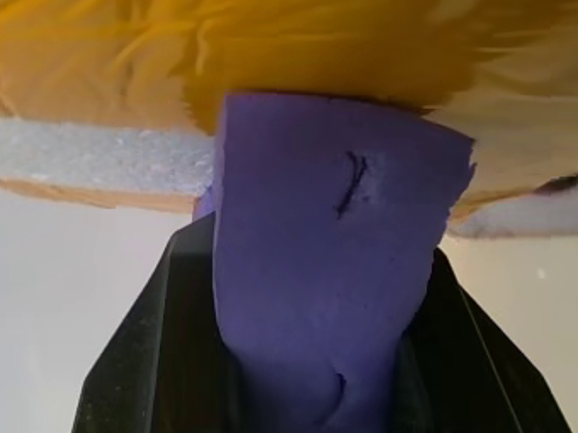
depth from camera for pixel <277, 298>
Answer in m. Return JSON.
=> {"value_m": 0.065}
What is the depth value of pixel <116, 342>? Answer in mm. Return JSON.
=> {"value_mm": 67}
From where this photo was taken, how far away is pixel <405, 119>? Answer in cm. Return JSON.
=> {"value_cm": 6.2}
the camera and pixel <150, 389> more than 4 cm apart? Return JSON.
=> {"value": true}
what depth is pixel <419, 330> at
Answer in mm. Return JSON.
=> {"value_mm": 70}
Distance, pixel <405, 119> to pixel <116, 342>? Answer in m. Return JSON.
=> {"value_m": 0.035}
